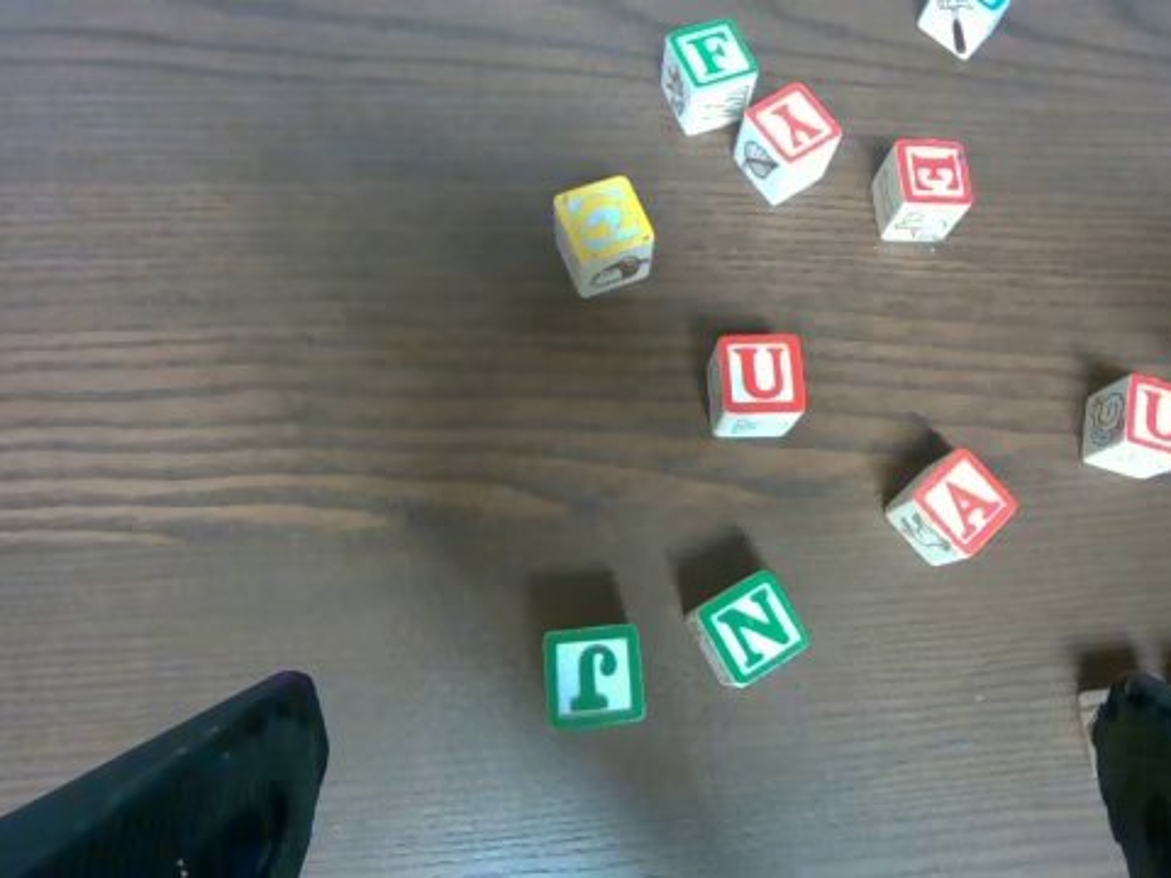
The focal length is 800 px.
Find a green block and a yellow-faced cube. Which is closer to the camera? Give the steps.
Green block: pixel (591, 654), depth ≈ 25.3 cm
Yellow-faced cube: pixel (603, 220), depth ≈ 29.6 cm
Comparison: 25.3 < 29.6
Closer: green block
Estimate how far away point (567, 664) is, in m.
0.251
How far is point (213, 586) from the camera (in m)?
0.271
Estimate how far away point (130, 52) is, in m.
0.323
